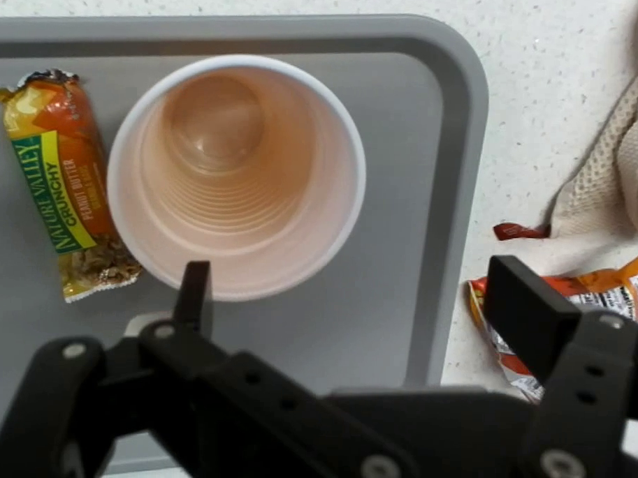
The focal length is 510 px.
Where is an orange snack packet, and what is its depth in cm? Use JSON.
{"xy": [616, 292], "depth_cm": 32.6}
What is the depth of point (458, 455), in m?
0.082
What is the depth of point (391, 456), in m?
0.072
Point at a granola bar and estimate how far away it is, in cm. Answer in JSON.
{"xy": [57, 177], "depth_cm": 26.1}
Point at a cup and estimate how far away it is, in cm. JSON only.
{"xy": [234, 191], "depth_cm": 28.0}
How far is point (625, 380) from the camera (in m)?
0.090
